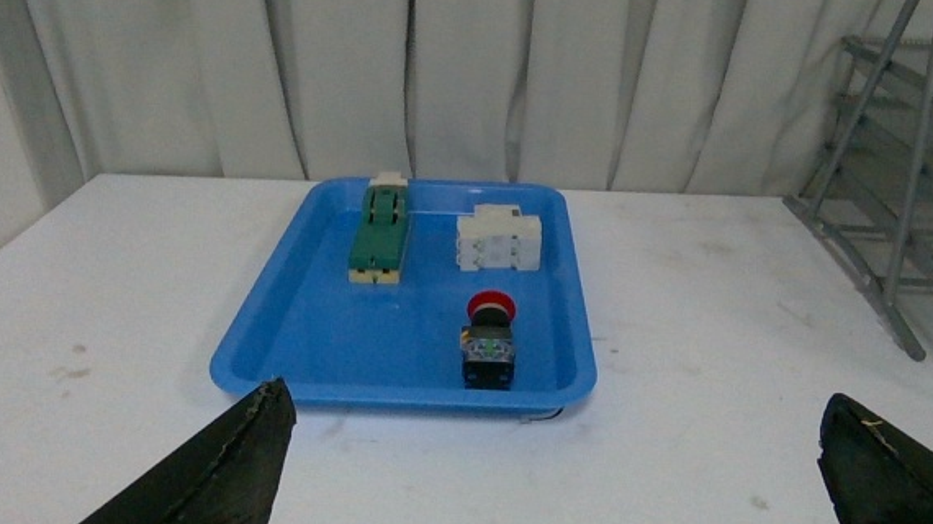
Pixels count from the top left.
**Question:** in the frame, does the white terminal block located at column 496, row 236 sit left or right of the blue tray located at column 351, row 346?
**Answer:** right

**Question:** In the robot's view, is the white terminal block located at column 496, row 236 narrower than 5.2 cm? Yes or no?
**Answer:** no

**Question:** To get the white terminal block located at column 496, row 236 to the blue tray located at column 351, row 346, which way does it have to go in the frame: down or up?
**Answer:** down

